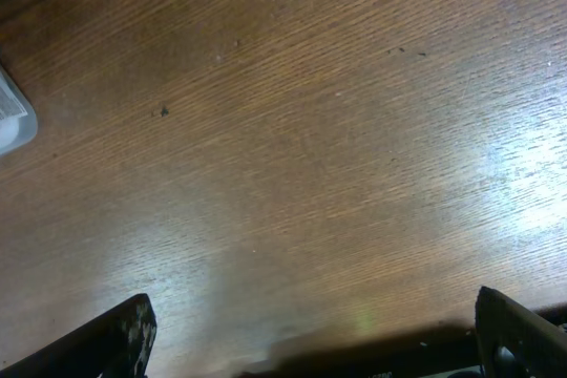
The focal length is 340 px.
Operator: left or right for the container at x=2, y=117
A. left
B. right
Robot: A. left
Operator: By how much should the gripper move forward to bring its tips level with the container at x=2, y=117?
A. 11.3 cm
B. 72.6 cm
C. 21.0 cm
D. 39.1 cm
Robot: A. 11.3 cm
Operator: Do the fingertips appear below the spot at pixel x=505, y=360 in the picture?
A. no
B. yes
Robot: A. no
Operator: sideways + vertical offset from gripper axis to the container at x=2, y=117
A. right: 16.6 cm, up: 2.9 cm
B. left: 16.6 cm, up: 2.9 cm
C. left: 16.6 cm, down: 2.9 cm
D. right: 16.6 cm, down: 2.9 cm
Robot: B. left: 16.6 cm, up: 2.9 cm
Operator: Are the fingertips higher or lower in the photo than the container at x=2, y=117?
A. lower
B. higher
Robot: A. lower
